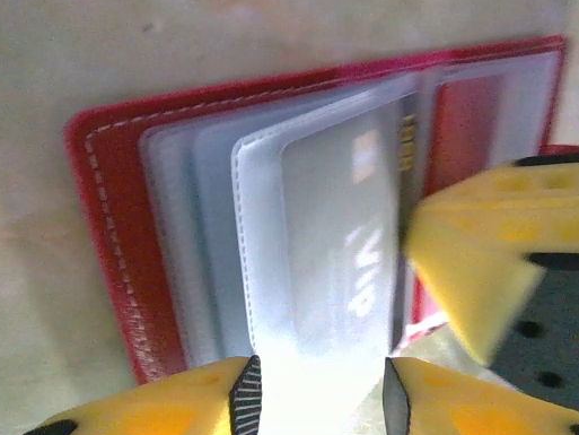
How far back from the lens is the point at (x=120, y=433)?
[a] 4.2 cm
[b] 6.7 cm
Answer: [b]
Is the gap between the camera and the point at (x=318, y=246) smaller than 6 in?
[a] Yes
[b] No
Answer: [a]
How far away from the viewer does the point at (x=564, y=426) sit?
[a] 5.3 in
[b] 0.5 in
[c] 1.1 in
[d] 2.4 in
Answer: [d]
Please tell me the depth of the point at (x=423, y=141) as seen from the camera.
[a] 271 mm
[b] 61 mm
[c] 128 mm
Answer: [c]
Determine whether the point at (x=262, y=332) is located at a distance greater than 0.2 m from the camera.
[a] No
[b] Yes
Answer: [a]
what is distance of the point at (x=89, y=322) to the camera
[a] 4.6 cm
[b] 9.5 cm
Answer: [b]
